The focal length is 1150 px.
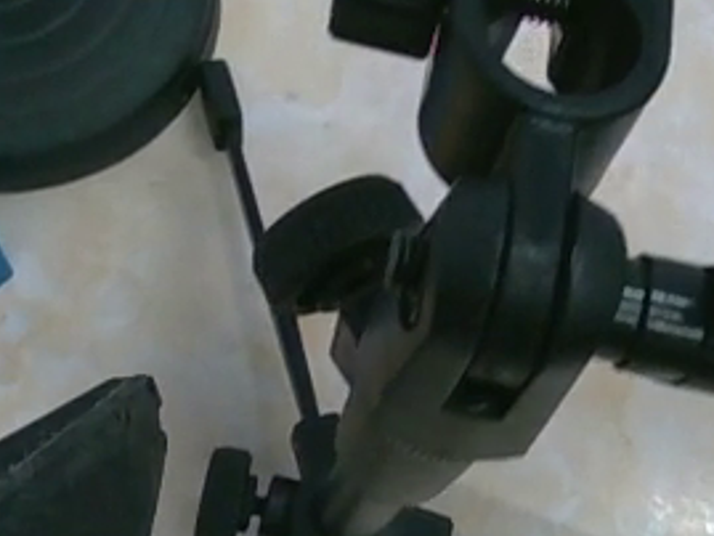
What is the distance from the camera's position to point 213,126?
0.298m

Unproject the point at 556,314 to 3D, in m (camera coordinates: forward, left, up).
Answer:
(0.094, -0.017, -0.004)

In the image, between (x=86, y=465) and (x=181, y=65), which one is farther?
(x=181, y=65)

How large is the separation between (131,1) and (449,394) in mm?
219

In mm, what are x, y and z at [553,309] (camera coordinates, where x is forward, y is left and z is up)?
(94, -16, -3)

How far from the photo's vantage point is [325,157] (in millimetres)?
307

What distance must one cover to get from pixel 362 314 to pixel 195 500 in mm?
154

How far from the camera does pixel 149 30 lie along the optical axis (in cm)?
29.6

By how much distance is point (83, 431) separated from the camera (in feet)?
0.420

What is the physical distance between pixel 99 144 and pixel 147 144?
0.60 inches

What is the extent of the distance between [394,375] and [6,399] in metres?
0.190

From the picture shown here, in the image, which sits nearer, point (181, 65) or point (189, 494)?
point (189, 494)

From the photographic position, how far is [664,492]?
11.27 inches

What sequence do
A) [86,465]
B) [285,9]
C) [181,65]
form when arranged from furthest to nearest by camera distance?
[285,9] > [181,65] > [86,465]

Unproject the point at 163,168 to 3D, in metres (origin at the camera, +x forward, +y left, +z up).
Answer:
(0.302, 0.049, 0.026)

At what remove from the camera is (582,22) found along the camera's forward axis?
108 millimetres

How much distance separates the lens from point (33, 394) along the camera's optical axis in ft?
0.914

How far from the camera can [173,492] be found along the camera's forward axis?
0.274 metres

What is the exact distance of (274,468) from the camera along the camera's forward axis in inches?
10.97

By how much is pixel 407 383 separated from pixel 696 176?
0.233m

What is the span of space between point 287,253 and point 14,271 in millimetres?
165

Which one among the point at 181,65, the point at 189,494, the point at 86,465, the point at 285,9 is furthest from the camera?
the point at 285,9

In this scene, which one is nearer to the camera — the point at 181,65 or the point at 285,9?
the point at 181,65
